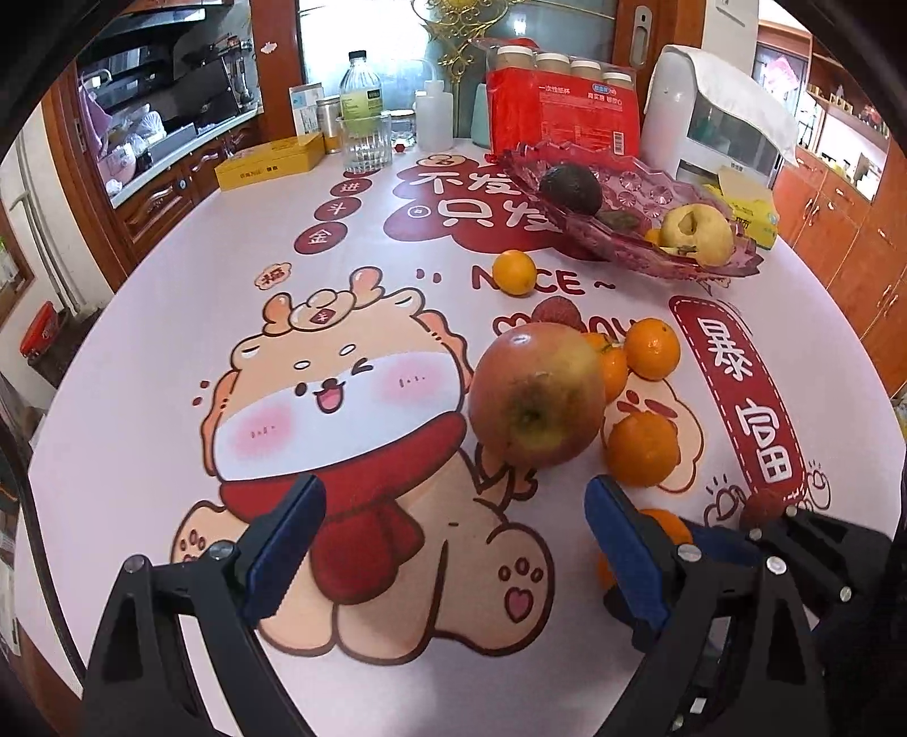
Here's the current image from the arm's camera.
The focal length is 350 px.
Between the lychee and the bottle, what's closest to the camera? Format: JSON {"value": "lychee"}
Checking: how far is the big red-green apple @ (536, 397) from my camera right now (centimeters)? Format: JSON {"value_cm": 13.4}
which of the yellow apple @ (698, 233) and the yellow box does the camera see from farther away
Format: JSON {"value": "yellow box"}
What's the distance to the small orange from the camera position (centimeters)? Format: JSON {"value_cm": 23.5}
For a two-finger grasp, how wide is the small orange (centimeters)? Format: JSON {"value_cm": 3.2}
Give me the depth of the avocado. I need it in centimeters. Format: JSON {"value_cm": 23.8}
